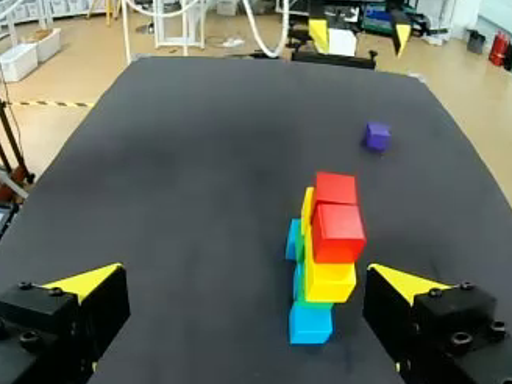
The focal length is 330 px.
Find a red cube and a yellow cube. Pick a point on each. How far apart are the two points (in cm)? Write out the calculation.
Red cube: pixel (336, 227), depth ≈ 20.7 cm
Yellow cube: pixel (330, 283), depth ≈ 20.8 cm
Gap across the image ≈ 4.0 cm
Depth gap = 20.8 − 20.7 = 0.1 cm
Straight-line distance = √(gap across the image² + depth gap²) = √(4.0² + 0.1²) = 4.0 cm
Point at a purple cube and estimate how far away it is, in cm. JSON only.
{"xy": [378, 133], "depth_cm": 46.7}
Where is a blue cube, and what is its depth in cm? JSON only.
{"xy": [308, 317], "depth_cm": 24.0}
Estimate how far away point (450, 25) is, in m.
3.954
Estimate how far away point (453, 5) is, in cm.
377.7
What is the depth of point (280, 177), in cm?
42.0
